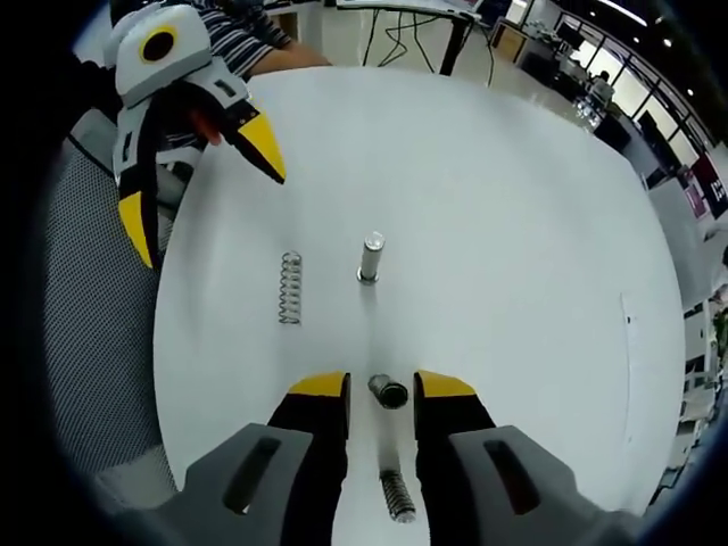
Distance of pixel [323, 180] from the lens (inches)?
8.7 inches.
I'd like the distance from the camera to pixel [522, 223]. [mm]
229 millimeters.
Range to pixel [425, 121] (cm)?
27.6 centimeters.
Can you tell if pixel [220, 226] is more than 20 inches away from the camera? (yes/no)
No.
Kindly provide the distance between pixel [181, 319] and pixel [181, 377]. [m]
0.052 meters.
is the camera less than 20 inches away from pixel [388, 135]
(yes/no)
Yes.
